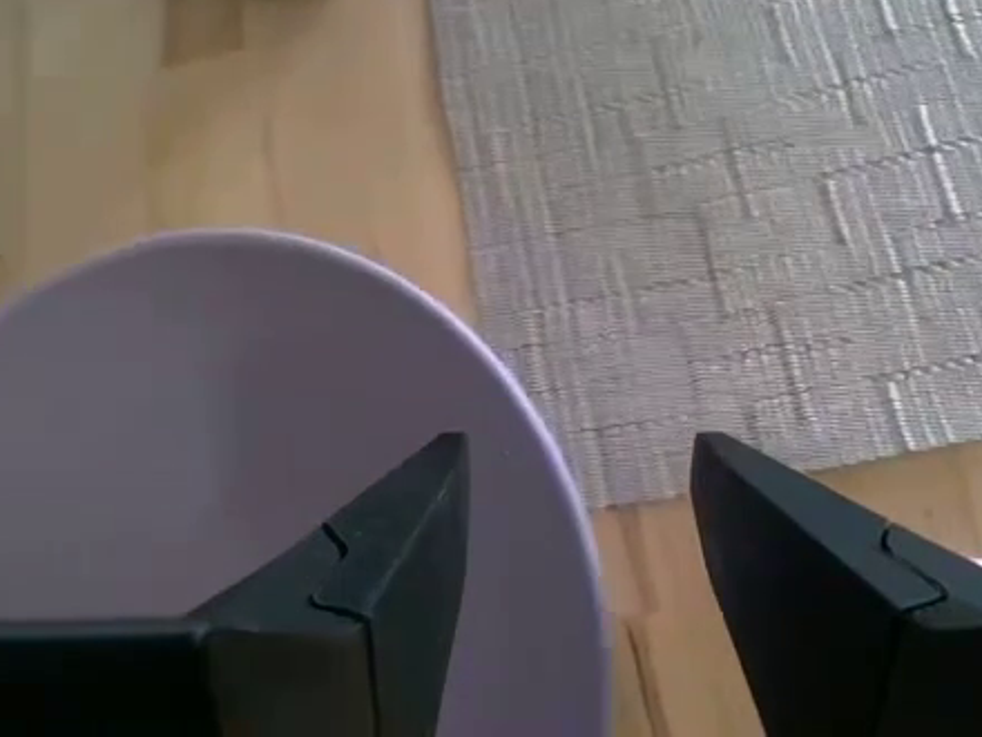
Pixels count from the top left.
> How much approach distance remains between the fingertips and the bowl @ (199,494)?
5.8cm
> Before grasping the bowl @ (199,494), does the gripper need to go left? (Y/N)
Y
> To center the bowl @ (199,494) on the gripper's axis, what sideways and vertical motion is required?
9.0cm left; 4.4cm down
